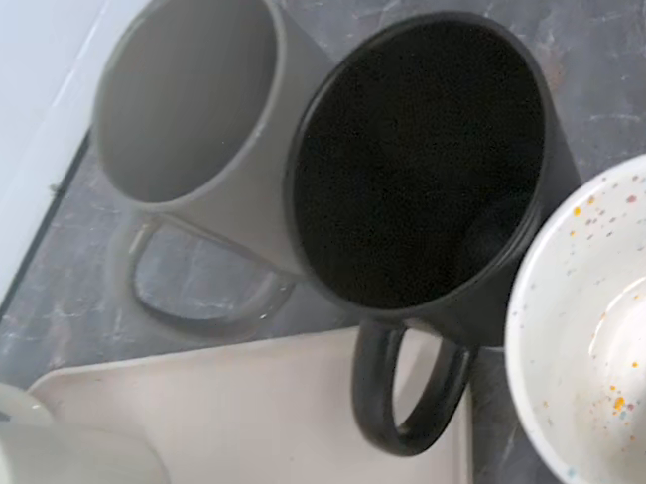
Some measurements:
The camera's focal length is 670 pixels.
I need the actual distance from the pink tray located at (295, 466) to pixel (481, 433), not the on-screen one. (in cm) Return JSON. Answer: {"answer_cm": 9.1}
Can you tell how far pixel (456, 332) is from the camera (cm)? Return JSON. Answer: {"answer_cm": 20.1}
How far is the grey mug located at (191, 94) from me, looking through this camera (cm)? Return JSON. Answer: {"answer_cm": 27.7}
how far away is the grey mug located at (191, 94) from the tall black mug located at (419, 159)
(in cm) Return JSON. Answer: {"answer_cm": 8.6}
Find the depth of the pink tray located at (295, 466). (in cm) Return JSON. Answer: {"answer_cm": 31.0}
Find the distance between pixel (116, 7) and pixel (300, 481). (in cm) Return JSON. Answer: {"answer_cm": 33.0}
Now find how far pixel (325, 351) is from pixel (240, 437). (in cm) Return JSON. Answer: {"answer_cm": 5.8}
